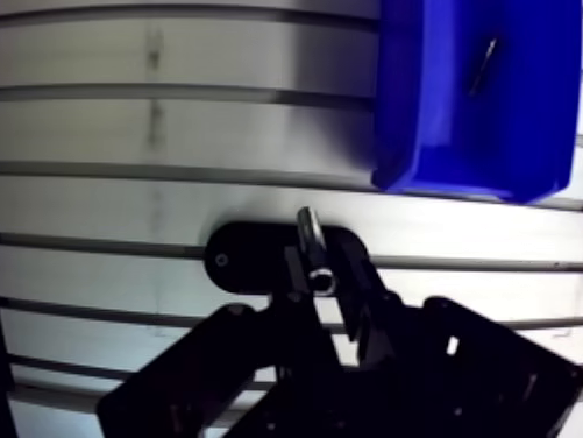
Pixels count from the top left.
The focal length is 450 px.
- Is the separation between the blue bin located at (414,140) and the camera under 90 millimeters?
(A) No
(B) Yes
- (A) No
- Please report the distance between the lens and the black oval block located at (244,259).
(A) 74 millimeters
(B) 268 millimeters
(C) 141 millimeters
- (B) 268 millimeters
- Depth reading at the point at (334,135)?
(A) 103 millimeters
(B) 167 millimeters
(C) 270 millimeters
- (C) 270 millimeters
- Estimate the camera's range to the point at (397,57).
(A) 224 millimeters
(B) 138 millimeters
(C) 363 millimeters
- (A) 224 millimeters
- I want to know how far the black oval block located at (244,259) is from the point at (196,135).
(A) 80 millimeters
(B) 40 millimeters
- (A) 80 millimeters
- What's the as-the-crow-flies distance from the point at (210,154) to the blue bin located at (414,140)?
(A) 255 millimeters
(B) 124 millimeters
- (B) 124 millimeters
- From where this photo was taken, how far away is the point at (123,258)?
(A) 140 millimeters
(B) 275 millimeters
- (B) 275 millimeters
